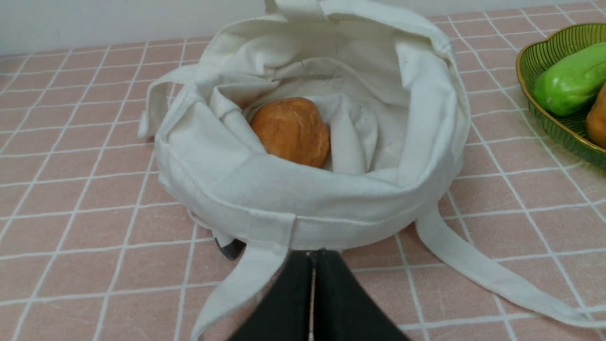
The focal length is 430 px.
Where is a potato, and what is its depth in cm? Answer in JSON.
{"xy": [291, 130], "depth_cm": 29.4}
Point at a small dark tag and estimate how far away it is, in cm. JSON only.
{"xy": [231, 247], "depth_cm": 28.5}
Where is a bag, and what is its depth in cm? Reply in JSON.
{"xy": [246, 189], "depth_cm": 21.7}
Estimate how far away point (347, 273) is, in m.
0.100
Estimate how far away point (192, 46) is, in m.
0.526
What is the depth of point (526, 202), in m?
0.317
